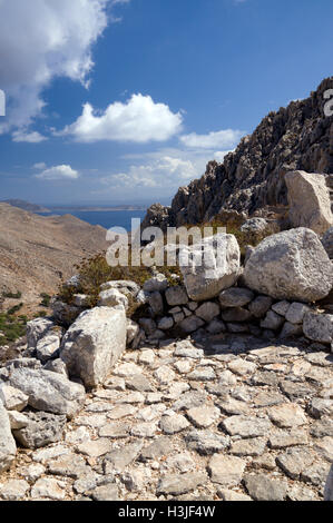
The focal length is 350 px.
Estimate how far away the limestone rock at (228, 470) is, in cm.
323.6
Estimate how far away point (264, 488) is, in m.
2.977
